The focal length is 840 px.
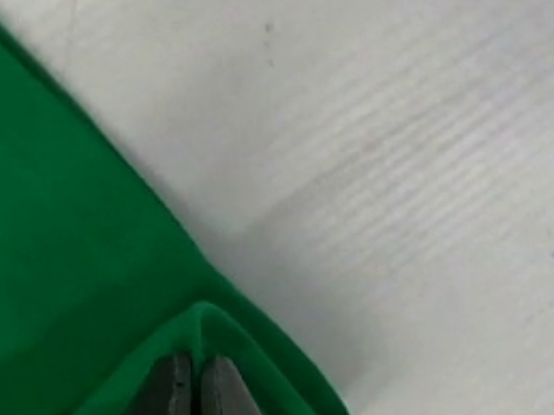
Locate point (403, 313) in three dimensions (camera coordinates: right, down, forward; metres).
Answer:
(0.029, 0.025, 0.197)

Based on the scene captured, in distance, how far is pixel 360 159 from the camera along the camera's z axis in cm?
18.6

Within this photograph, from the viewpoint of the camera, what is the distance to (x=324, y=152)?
0.185 metres

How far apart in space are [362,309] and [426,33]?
0.062m

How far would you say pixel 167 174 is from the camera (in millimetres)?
183

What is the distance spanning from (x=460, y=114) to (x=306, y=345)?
2.46 inches

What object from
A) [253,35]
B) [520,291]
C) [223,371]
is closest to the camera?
[223,371]

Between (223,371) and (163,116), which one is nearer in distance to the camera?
(223,371)

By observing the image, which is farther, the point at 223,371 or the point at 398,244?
the point at 398,244

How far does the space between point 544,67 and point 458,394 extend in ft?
0.257

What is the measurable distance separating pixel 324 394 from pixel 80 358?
0.192 feet

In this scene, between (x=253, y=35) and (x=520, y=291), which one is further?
(x=520, y=291)

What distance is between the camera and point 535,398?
0.679ft

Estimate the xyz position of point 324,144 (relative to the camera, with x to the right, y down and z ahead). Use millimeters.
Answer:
(10, -13, 184)

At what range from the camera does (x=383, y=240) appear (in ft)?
0.628

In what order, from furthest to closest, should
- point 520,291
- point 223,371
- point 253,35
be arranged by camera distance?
1. point 520,291
2. point 253,35
3. point 223,371

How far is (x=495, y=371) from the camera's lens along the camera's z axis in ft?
0.669

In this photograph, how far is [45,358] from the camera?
194 mm

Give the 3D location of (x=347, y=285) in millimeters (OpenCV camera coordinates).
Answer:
(16, 18, 194)

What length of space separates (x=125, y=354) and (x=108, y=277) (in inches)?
0.78

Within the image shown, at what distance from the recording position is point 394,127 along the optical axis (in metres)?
0.184

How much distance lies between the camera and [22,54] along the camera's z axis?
6.82 inches

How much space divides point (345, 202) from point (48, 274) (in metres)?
0.069
